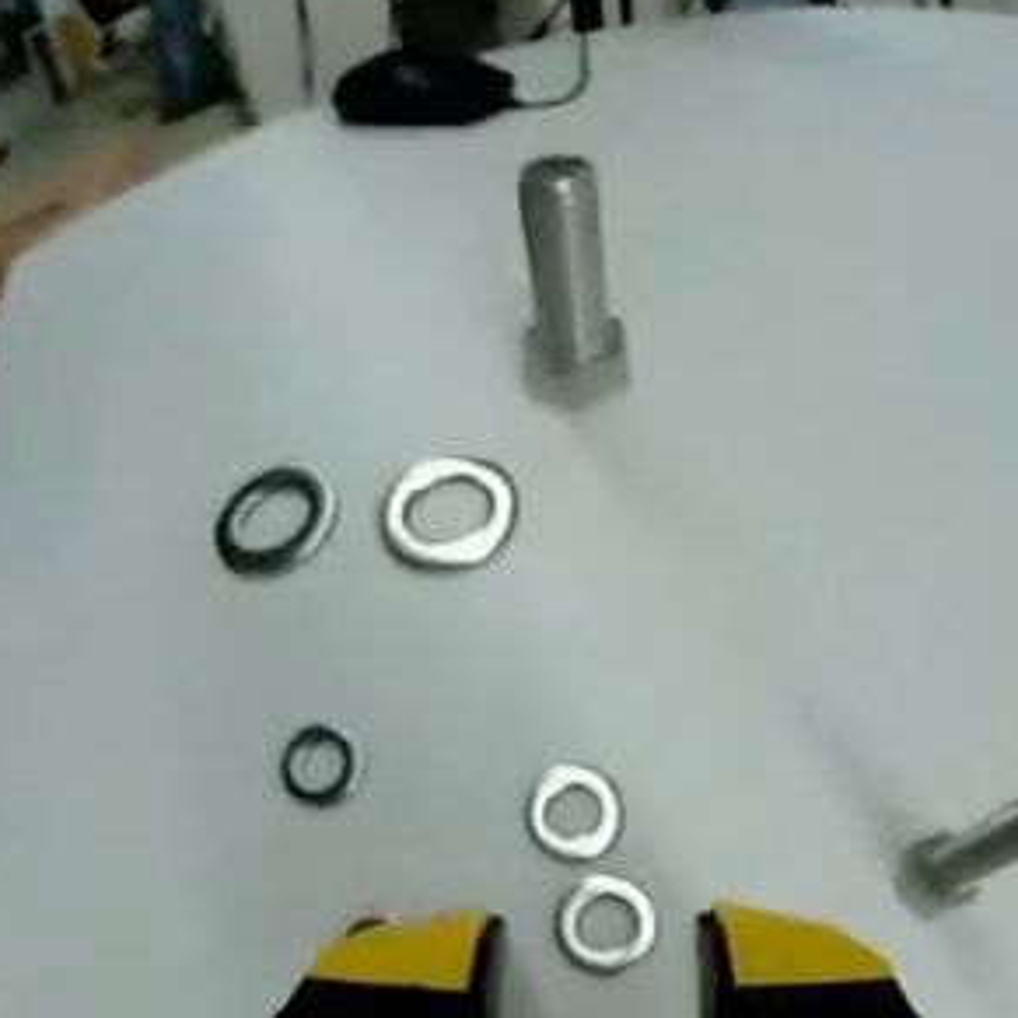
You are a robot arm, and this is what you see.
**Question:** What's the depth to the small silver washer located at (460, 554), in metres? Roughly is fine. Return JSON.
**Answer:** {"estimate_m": 0.18}

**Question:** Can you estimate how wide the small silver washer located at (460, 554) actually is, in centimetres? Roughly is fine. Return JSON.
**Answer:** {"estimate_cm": 3}

